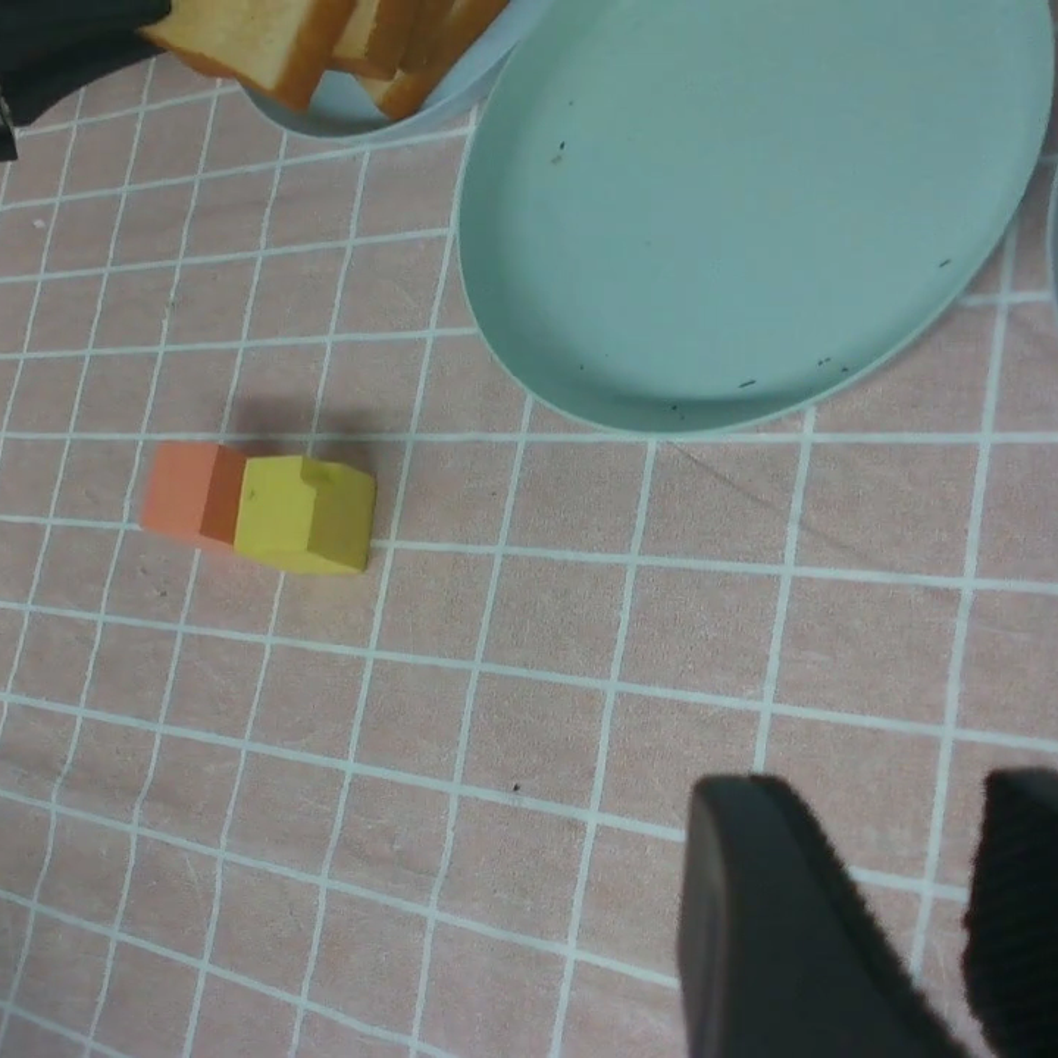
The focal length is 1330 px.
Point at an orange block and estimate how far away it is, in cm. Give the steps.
Pixel: (194, 490)
Opposite edges: (185, 541), (200, 442)
Span in pixels = √((200 - 185)² + (541 - 442)²) = 100 px
Actual span ≈ 3.7 cm
Depth = focal length × actual span / span in pixels = 1330 × 3.7 / 100 = 49.2 cm
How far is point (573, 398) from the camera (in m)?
0.42
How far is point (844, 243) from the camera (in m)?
0.39
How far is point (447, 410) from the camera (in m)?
0.47
